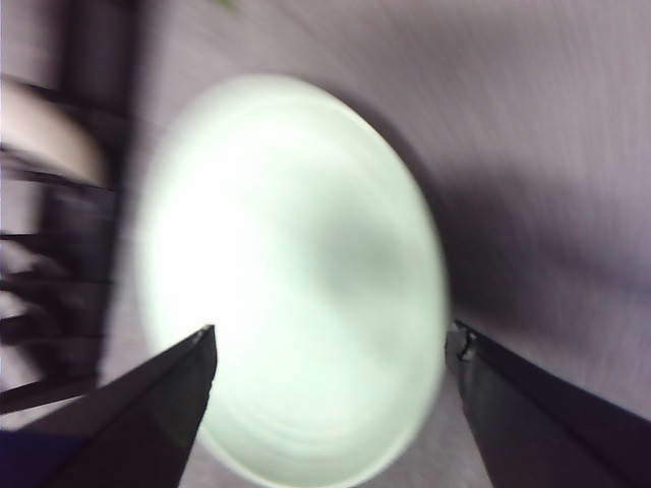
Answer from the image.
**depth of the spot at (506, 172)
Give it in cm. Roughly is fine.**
Approx. 18 cm

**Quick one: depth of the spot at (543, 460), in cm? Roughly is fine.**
Approx. 9 cm

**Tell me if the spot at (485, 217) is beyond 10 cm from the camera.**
Yep

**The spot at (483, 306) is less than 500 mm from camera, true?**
Yep

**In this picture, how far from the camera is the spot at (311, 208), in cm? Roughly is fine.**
Approx. 23 cm

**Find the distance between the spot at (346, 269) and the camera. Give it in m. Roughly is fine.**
Approx. 0.23 m

